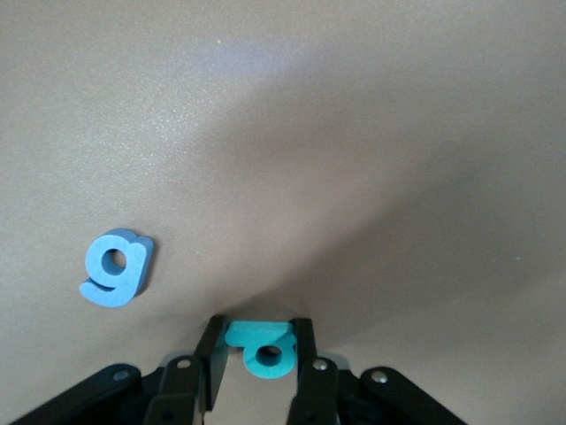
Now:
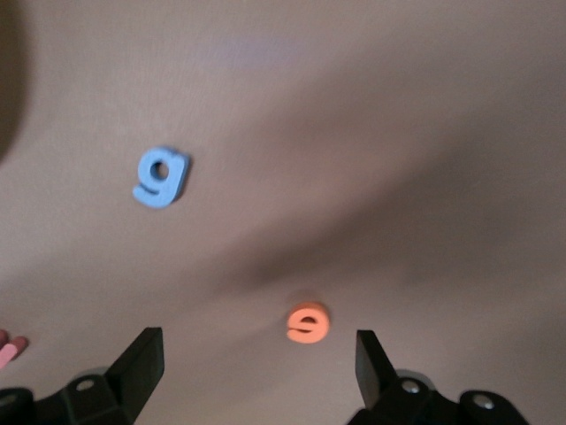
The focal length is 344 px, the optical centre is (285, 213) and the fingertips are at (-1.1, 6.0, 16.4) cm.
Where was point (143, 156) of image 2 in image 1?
[92, 244]
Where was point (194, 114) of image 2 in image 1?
[158, 187]
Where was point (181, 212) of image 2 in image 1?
[145, 309]
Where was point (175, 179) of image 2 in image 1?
[136, 269]
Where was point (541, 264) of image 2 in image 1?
out of view
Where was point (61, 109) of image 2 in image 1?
out of view
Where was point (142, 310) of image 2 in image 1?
out of view
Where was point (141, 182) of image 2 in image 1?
[91, 277]
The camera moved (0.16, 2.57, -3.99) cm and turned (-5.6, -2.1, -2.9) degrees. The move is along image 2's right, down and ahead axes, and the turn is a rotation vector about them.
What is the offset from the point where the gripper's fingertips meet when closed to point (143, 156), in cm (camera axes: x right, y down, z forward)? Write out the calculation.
Match in image 1: (92, 244)
Lens distortion: small
With the camera's turn undone = (92, 244) rotated by (5.6, 2.1, 2.9) degrees = (108, 201)
Parallax in y = 201 − 156 = 45 px
Pixels from centre = 201 − 213 = -12 px
Depth = (focal length × move down − pixels from centre × move ahead) ÷ parallax = (344 × 2.57 − (-12) × (-3.99)) ÷ 45 = (884.08 − 47.88) ÷ 45 = 836.2 ÷ 45 = 18.6 cm
Right of the camera = (x − centre x) × depth ÷ focal length = (143 − 285) × 18.6 ÷ 344 = -7.7 cm
Down from the camera = (y − centre y) × depth ÷ focal length = (156 − 213) × 18.6 ÷ 344 = -3.1 cm
Offset = (right, down, depth) − fingertips = (-7.7, -3.1, 18.6) − (-1.1, 6.0, 16.4) = (-6.6, -9.1, 2.2) cm
Between the fingers? no
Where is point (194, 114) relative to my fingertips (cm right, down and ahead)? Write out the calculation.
Match in image 1: (158, 187)
Lens distortion: small
With the camera's turn undone = (158, 187) rotated by (5.6, 2.1, 2.9) degrees = (173, 147)
Parallax in y = 147 − 114 = 33 px
Pixels from centre = 147 − 213 = -66 px
Depth = (focal length × move down − pixels from centre × move ahead) ÷ parallax = (344 × 2.57 − (-66) × (-3.99)) ÷ 33 = (884.08 − 263.34) ÷ 33 = 620.74 ÷ 33 = 18.8 cm
Right of the camera = (x − centre x) × depth ÷ focal length = (194 − 285) × 18.8 ÷ 344 = -5.0 cm
Down from the camera = (y − centre y) × depth ÷ focal length = (114 − 213) × 18.8 ÷ 344 = -5.4 cm
Offset = (right, down, depth) − fingertips = (-5.0, -5.4, 18.8) − (-1.1, 6.0, 16.4) = (-3.9, -11.4, 2.4) cm
Between the fingers? no
